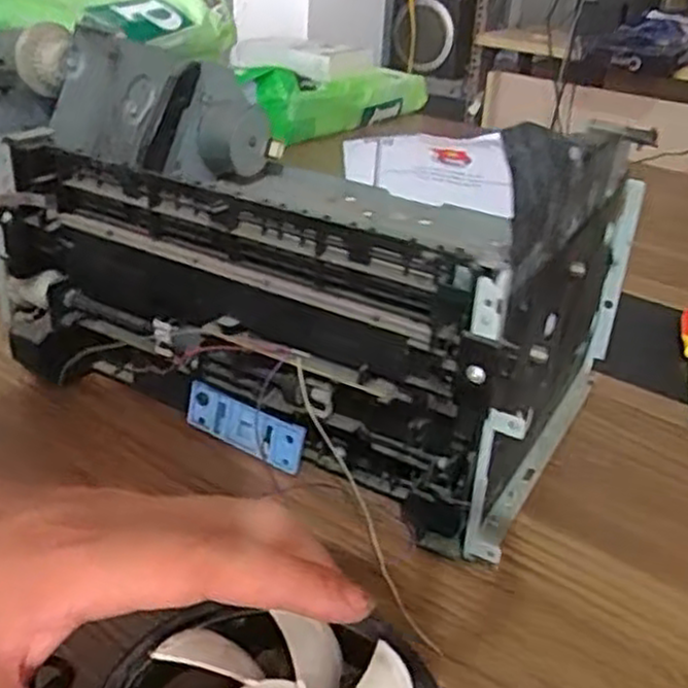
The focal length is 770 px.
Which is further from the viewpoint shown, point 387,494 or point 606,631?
point 387,494

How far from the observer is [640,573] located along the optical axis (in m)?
0.348

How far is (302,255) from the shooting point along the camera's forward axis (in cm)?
33.0

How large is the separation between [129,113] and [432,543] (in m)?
0.303

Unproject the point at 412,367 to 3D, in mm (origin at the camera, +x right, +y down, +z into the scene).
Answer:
(28, 9, 314)

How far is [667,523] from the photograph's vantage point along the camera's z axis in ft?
1.235

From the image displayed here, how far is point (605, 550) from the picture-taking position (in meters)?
0.360

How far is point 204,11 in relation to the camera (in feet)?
2.716

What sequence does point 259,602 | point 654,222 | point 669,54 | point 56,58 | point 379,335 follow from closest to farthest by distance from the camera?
point 259,602
point 379,335
point 56,58
point 654,222
point 669,54

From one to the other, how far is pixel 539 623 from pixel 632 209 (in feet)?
0.794

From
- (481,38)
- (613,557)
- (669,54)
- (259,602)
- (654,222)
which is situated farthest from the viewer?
(481,38)

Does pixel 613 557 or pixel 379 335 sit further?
pixel 613 557

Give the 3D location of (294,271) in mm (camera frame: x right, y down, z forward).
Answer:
(-22, -32, 338)

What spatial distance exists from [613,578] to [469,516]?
76 mm

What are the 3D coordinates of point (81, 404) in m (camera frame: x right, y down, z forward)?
(-0.149, 0.034, 0.446)

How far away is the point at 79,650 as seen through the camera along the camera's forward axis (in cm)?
24.1

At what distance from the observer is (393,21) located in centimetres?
210.6

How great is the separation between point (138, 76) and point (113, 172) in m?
0.117

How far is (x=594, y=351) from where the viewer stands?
19.09 inches

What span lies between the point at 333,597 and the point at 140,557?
5.4cm

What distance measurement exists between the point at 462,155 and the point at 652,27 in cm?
124.5

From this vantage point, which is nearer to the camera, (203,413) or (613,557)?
(613,557)

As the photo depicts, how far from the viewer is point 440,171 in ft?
2.747
